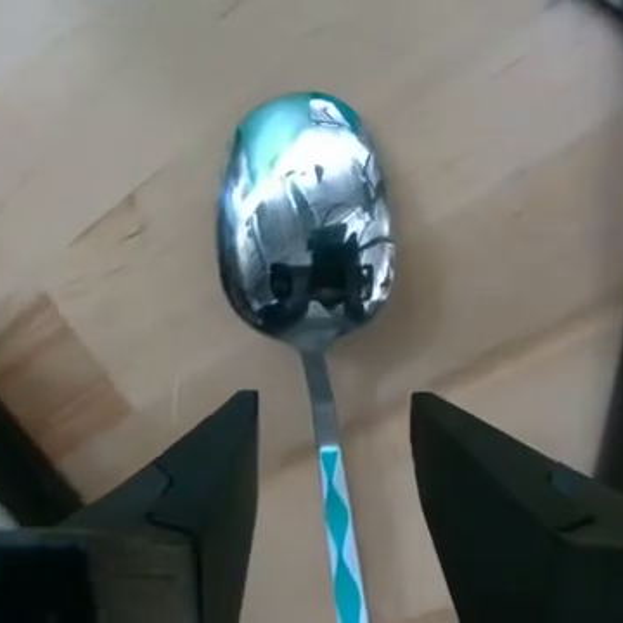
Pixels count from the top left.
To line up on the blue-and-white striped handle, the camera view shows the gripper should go down.
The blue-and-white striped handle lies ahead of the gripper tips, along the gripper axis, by 1.4 cm.
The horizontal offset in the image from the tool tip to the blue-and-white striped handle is 0.7 cm to the right.
